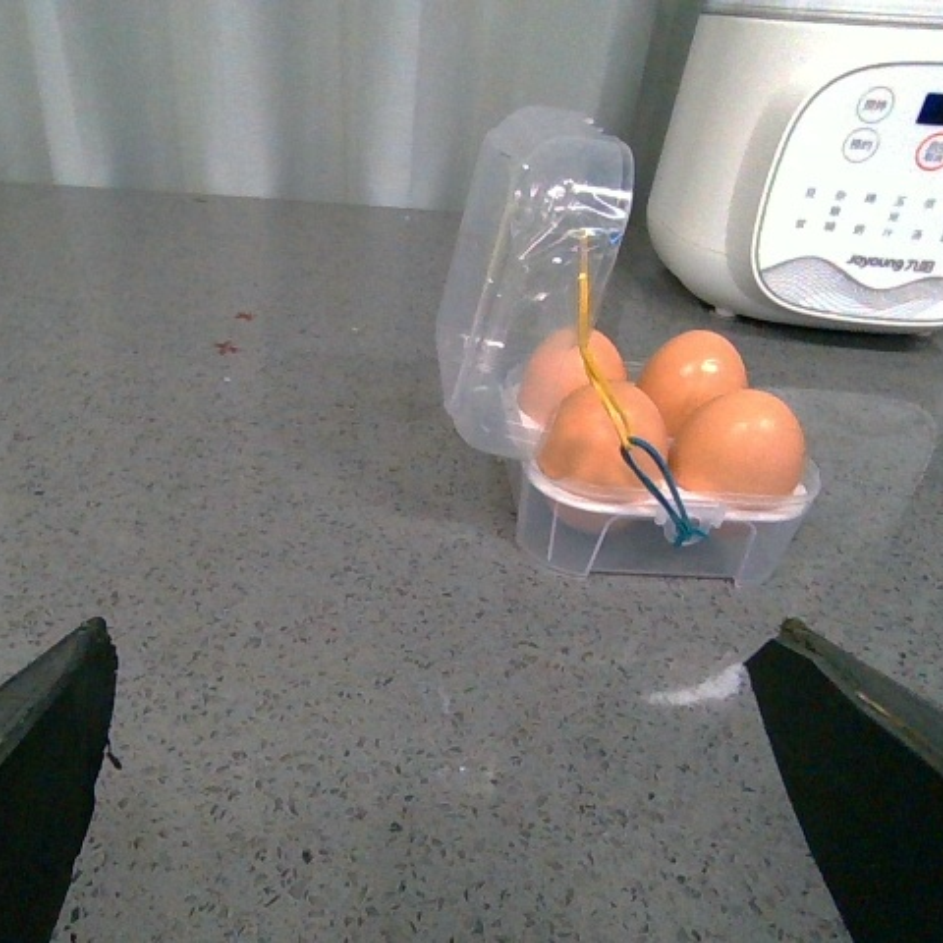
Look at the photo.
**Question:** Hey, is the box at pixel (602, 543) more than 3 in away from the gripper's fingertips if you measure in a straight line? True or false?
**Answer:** True.

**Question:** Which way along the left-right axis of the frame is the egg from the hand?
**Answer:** right

